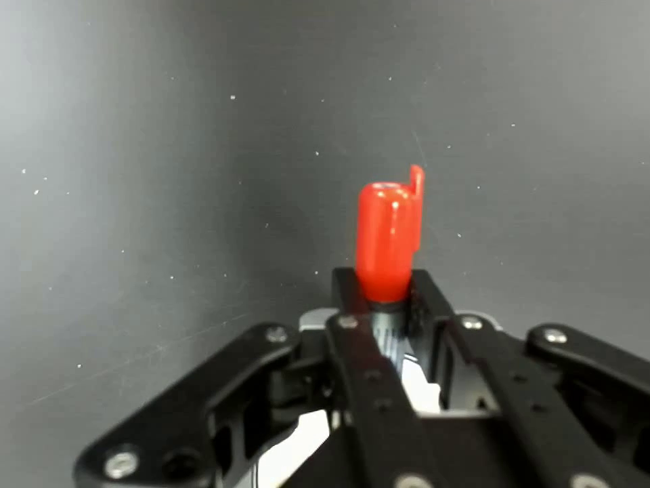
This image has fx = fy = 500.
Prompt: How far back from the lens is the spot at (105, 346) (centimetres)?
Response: Roughly 25.6 cm.

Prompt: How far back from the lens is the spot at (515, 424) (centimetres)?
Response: Roughly 8.7 cm.

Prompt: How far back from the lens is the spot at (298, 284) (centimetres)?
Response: Roughly 28.6 cm.

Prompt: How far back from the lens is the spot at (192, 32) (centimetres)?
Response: Roughly 29.1 cm.

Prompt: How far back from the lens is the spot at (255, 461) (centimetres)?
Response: Roughly 11.2 cm.

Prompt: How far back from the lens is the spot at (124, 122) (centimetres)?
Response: Roughly 27.4 cm.

